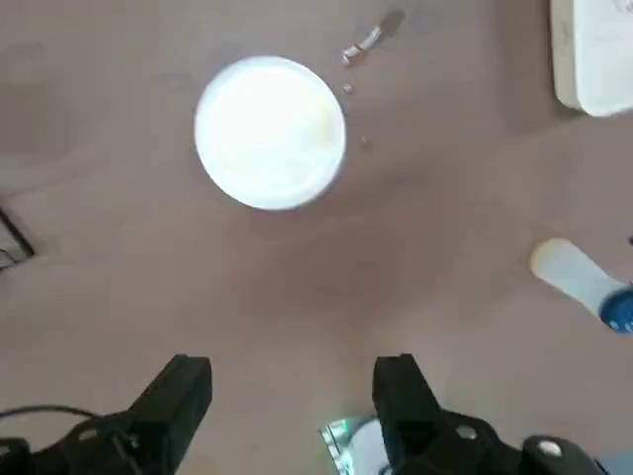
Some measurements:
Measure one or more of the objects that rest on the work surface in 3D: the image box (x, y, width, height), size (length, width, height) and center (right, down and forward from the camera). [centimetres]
white round lid: [195, 56, 151, 154]; [18.1, 17.9, 2.0]; [-5.7, -12.7, 48.6] cm

